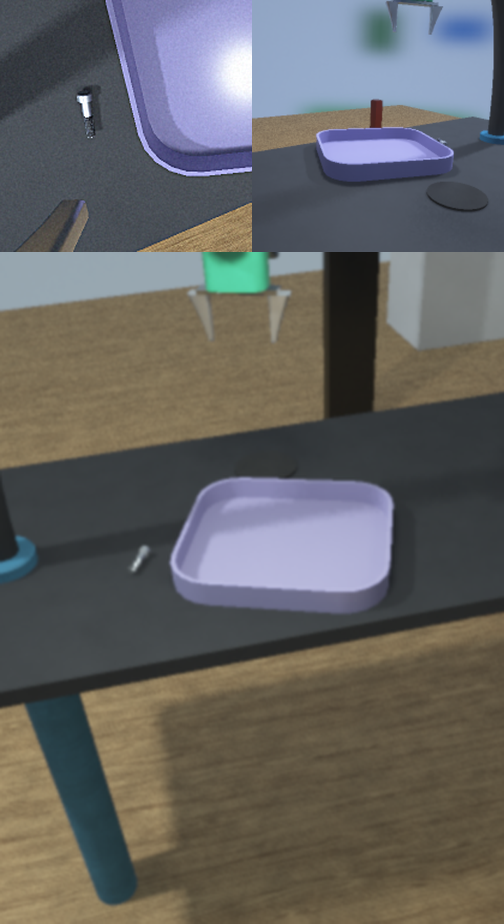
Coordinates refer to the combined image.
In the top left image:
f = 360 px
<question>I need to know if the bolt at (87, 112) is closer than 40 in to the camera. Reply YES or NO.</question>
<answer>YES</answer>
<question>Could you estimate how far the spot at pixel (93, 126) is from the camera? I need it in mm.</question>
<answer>416 mm</answer>
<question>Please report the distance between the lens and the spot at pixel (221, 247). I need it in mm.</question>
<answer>1625 mm</answer>
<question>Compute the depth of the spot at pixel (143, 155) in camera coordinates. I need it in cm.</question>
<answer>43.2 cm</answer>
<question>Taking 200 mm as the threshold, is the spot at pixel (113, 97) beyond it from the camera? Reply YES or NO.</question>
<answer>YES</answer>
